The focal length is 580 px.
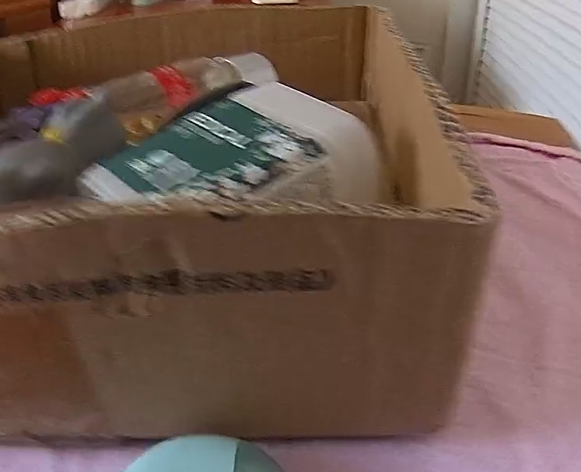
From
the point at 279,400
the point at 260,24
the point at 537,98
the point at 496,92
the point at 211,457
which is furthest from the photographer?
the point at 496,92

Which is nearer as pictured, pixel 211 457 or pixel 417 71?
pixel 211 457

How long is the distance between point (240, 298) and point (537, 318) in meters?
0.133

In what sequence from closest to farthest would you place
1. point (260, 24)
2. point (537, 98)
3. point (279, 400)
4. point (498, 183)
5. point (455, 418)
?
point (279, 400) → point (455, 418) → point (498, 183) → point (260, 24) → point (537, 98)

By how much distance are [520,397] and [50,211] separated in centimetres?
14.9

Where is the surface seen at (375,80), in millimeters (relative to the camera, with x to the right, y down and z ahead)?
(47, -90, 319)

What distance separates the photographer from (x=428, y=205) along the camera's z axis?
174 mm

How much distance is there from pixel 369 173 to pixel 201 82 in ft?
0.347

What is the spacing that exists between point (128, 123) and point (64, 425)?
0.462 feet

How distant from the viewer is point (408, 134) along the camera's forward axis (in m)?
0.213

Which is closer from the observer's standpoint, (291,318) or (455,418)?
(291,318)

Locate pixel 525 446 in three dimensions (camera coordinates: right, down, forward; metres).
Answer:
(0.071, 0.061, 0.156)

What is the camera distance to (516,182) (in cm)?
29.1

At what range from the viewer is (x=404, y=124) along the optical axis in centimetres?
22.5

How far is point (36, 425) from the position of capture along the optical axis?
150 mm

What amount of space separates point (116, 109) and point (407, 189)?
5.10 inches

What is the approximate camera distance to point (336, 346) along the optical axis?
5.21 inches

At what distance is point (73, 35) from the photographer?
32.2 centimetres

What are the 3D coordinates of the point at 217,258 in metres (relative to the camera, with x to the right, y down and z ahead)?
(-0.015, 0.004, 0.118)

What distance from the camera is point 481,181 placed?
5.14 inches

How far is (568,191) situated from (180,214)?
0.794ft

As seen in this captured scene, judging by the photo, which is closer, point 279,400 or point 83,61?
point 279,400

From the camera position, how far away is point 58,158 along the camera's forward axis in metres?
0.192
